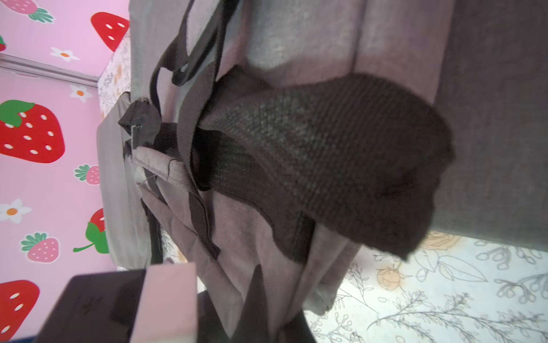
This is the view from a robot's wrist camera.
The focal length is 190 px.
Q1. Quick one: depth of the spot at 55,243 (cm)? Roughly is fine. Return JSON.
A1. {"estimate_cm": 59}

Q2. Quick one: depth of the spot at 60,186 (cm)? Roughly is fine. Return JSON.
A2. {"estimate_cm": 61}

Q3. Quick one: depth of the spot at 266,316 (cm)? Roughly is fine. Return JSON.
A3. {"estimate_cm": 7}

